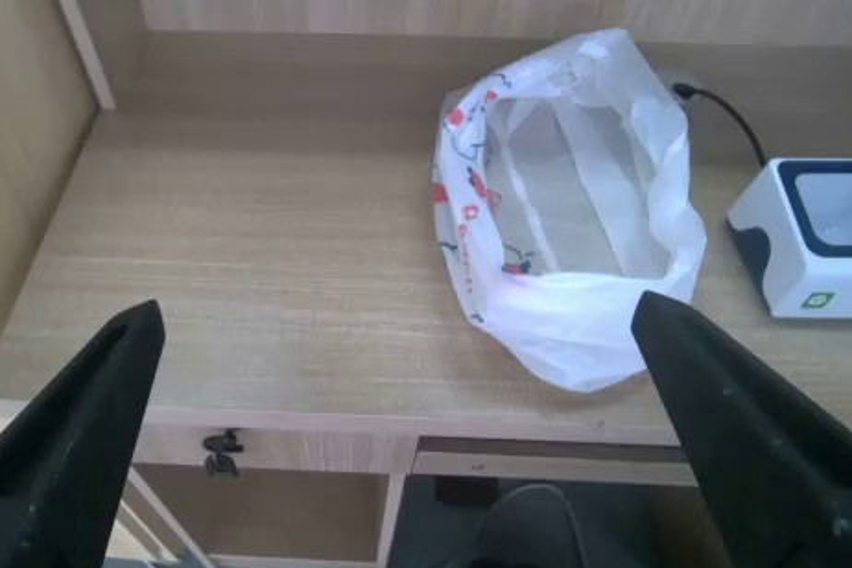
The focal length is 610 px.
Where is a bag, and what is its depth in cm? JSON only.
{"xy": [570, 227], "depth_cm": 52.4}
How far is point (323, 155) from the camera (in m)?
0.57
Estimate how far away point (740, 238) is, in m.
0.51
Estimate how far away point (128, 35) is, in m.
0.63
